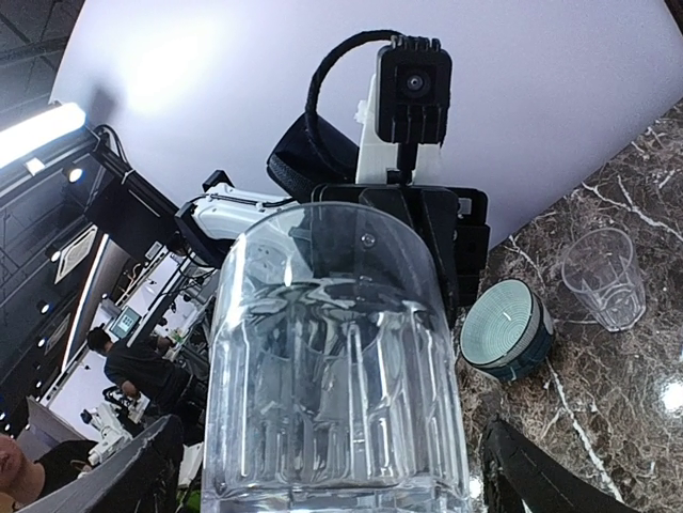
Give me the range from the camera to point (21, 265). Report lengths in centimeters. approximately 324.9 cm
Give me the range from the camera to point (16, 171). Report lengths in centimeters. approximately 45.5 cm
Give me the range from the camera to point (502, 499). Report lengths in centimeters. approximately 7.9 cm
